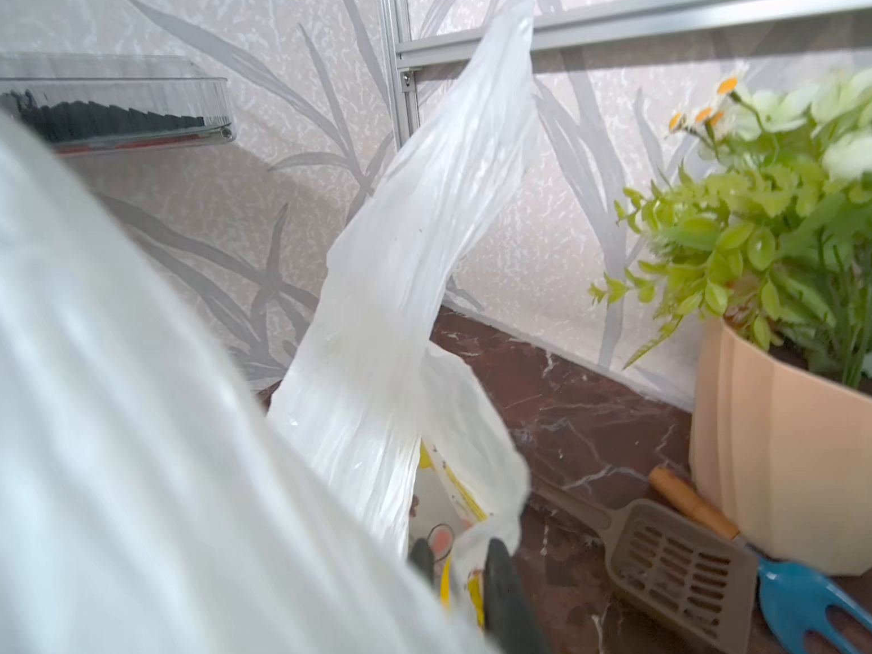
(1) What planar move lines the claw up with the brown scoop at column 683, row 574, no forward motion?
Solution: Right: 19.2 cm, down: 22.3 cm
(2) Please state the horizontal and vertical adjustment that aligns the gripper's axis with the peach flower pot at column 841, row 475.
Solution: Right: 25.5 cm, down: 10.0 cm
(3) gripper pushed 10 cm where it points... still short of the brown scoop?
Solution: Yep
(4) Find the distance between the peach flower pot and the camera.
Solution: 25.2 cm
